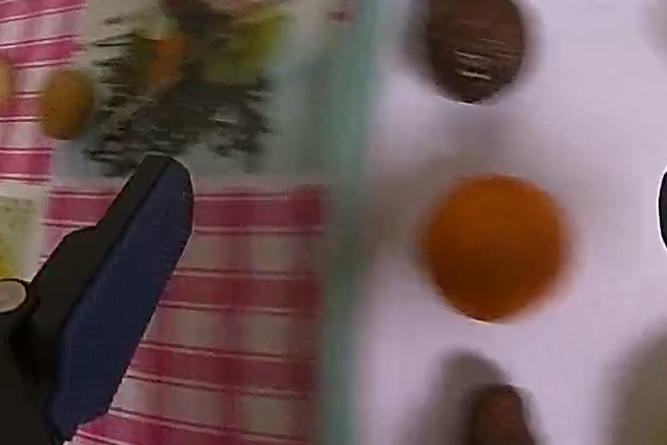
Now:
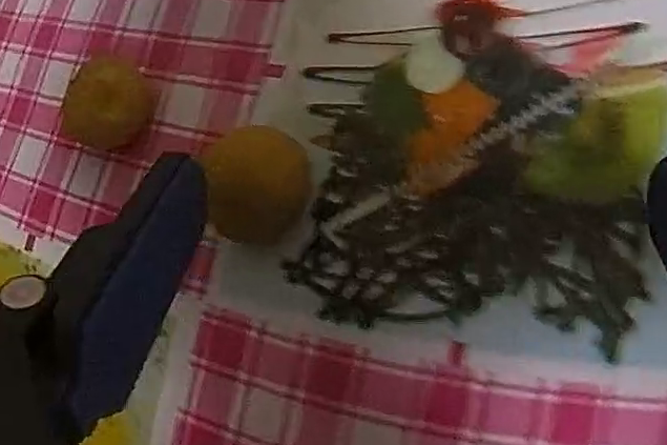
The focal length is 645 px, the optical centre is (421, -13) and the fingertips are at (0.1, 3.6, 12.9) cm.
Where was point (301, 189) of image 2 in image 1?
[93, 106]
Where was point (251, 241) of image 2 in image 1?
[67, 139]
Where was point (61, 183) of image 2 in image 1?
out of view
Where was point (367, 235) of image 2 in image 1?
[127, 125]
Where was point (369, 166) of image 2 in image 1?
[128, 88]
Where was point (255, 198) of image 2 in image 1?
[62, 107]
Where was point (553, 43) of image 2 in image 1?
out of view
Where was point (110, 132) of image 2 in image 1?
out of view
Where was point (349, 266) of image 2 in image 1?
[118, 144]
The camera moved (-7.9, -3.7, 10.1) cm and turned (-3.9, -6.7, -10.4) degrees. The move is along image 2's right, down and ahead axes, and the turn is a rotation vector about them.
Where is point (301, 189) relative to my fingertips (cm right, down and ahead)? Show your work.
Same point in image 1: (93, 106)
Lens distortion: significant, but it mostly cancels in the depth
Corrected for the turn = (93, 106) rotated by (3.9, 6.7, 10.4) degrees = (174, 6)
Shift in y = 6 - 189 = -183 px
Pixels from centre = 6 - (-13) = 19 px
Depth = (focal length * move down - pixels from centre * move ahead) / shift = (645 * (-3.7) - 19 * 10.1) / (-183) = (-2386.5 - 191.9) / (-183) = -2578.4 / (-183) = 14.1 cm
Right of the camera ~ -2.7 cm
Down from the camera ~ 4.6 cm
Offset = (right, down, depth) - fingertips = (-2.7, 4.6, 14.1) - (0.1, 3.6, 12.9) = (-2.8, 1.0, 1.2) cm
Between the fingers? maybe
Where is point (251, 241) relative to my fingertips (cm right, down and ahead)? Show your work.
Same point in image 1: (67, 139)
Lens distortion: significant, but it mostly cancels in the depth
Corrected for the turn = (67, 139) rotated by (3.9, 6.7, 10.4) degrees = (146, 31)
Shift in y = 31 - 241 = -210 px
Pixels from centre = 31 - (-13) = 44 px
Depth = (focal length * move down - pixels from centre * move ahead) / shift = (645 * (-3.7) - 44 * 10.1) / (-210) = (-2386.5 - 444.4) / (-210) = -2830.9 / (-210) = 13.5 cm
Right of the camera ~ -3.9 cm
Down from the camera ~ 5.8 cm
Offset = (right, down, depth) - fingertips = (-3.9, 5.8, 13.5) - (0.1, 3.6, 12.9) = (-4.0, 2.2, 0.6) cm
Between the fingers? no
